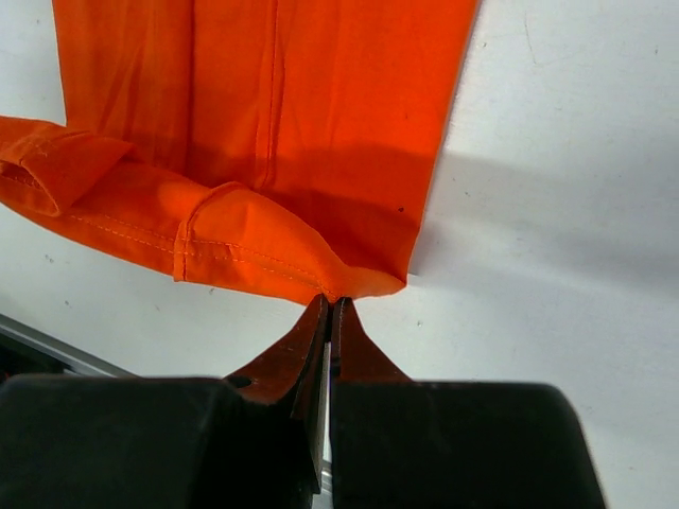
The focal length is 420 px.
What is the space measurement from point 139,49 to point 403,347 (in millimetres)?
238

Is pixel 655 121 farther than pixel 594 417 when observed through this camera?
No

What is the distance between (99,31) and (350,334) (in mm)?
263

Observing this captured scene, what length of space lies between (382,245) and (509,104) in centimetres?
9.4

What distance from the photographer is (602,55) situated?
17.3cm

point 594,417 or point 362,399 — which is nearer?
point 362,399

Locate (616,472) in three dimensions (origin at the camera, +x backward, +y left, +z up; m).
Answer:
(-0.232, -0.151, -0.124)

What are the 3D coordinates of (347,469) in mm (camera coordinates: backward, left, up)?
(-30, 0, -16)

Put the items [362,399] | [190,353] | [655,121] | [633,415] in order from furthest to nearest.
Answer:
[190,353] > [633,415] > [655,121] > [362,399]

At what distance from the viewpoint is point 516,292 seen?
218 mm

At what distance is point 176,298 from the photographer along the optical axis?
12.13 inches

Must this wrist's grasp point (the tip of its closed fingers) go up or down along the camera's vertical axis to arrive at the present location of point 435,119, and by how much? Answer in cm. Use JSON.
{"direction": "up", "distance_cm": 8.3}

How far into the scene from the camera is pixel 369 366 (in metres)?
0.084

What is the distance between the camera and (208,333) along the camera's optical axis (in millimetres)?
308

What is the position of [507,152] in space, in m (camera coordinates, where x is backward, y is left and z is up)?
(-0.198, -0.076, 0.048)

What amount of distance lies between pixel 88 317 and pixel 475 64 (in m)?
0.354

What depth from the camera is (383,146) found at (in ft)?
0.701

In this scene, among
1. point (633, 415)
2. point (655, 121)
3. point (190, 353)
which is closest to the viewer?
point (655, 121)

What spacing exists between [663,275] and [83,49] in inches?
13.79

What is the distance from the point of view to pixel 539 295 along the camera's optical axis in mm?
215

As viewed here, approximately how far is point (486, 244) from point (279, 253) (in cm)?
11.0

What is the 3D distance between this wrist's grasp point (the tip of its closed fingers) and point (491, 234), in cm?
10.5

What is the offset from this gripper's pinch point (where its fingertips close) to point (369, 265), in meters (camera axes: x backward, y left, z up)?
(-0.083, -0.017, 0.011)

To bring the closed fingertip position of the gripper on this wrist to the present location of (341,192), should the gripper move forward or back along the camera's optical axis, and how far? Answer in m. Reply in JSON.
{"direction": "forward", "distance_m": 0.080}

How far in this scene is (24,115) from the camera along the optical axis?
300mm

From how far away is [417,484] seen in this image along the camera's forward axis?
0.095ft

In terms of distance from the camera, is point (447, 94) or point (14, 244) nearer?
point (447, 94)
